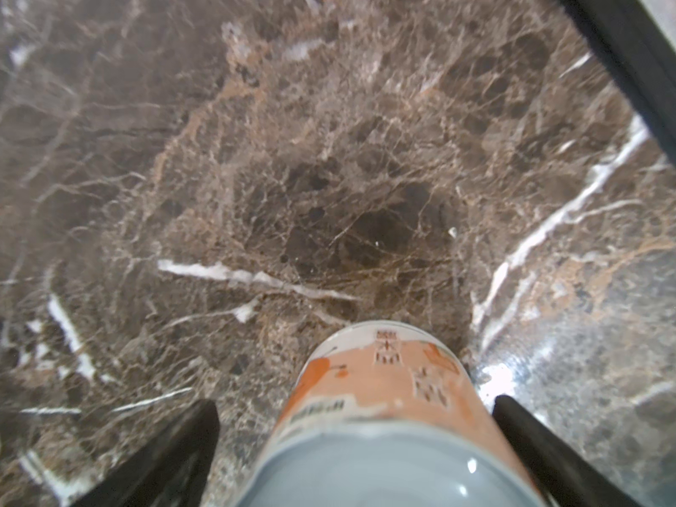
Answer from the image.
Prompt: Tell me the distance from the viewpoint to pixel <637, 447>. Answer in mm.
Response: 103 millimetres, roughly.

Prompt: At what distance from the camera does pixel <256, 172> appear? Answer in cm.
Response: 11.6 centimetres, roughly.

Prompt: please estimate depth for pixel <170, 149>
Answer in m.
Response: Looks like 0.121 metres.

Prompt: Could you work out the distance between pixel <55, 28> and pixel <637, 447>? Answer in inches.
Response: Straight line: 11.1 inches.

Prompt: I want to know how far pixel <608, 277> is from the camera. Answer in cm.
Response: Somewhere near 10.0 centimetres.

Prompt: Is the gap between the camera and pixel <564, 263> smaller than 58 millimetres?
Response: no

